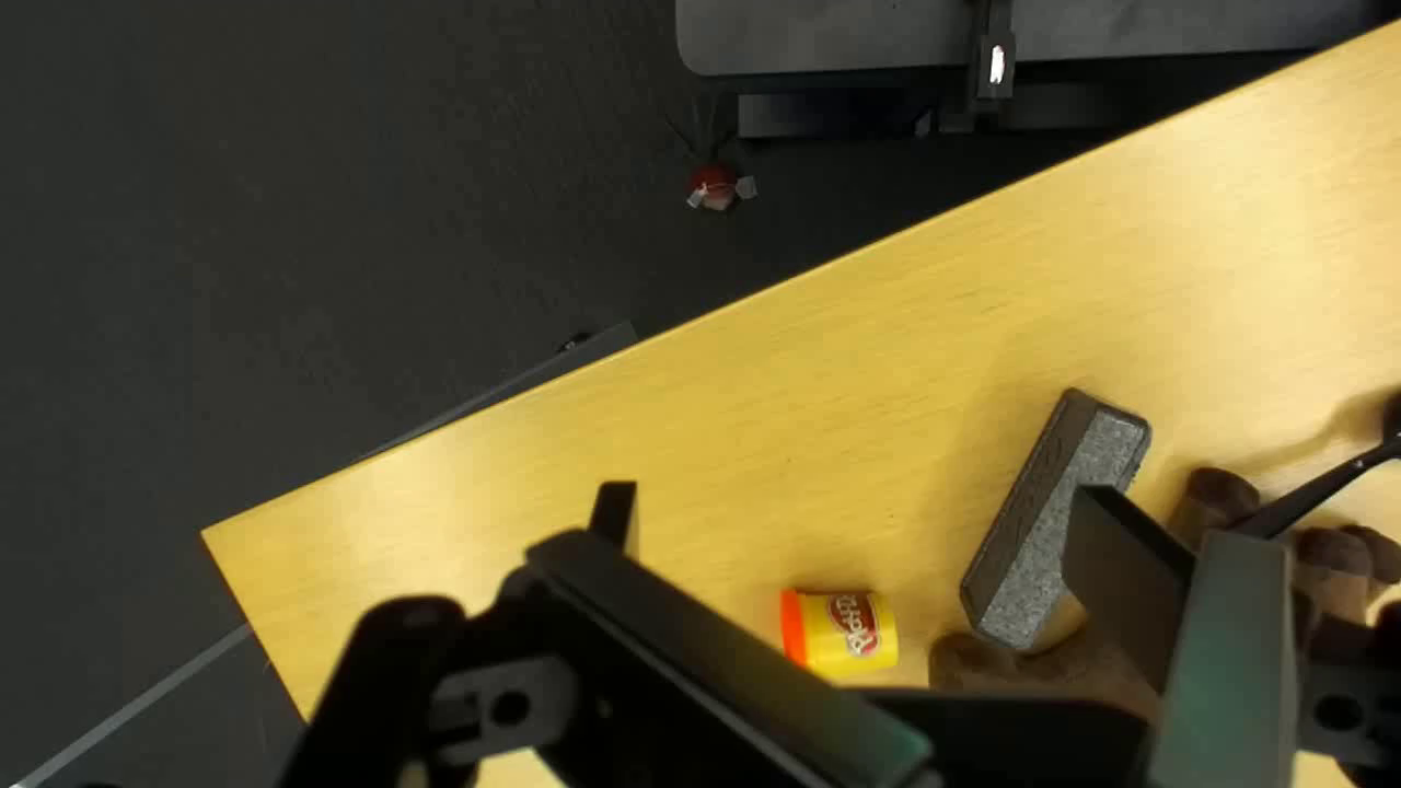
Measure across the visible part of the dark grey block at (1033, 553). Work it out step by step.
Real size ≈ 12.3 cm
Edges: (989, 636), (1112, 408)
Apparent size = √((1112 - 989)² + (636 - 408)²) = 259 px
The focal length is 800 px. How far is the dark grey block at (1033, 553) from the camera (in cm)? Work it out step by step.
Distance from the camera = focal length · real size / apparent size = 800 · 12.3 / 259 = 38.0 cm
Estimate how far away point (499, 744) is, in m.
0.110
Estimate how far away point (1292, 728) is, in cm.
8.3
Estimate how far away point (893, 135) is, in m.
1.066
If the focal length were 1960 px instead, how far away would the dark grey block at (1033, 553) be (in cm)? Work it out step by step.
Distance from the camera = focal length · real size / apparent size = 1960 · 12.3 / 259 = 93.1 cm
